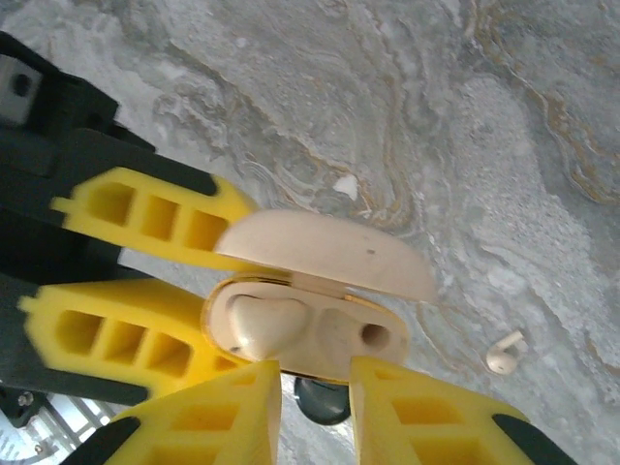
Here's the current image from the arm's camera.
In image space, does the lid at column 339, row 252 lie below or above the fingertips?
In the image, the lid at column 339, row 252 is above the fingertips.
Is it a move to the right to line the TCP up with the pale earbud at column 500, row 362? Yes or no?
yes
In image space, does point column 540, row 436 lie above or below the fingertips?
Point column 540, row 436 appears below the fingertips in the shot.
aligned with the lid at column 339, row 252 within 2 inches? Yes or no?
yes
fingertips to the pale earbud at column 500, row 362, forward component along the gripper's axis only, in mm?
115 millimetres in the pointing direction.
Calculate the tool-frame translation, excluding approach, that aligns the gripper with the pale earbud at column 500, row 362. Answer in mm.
Shift 122 millimetres right and 108 millimetres down.
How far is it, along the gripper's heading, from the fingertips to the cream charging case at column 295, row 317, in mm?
6 millimetres in the pointing direction.
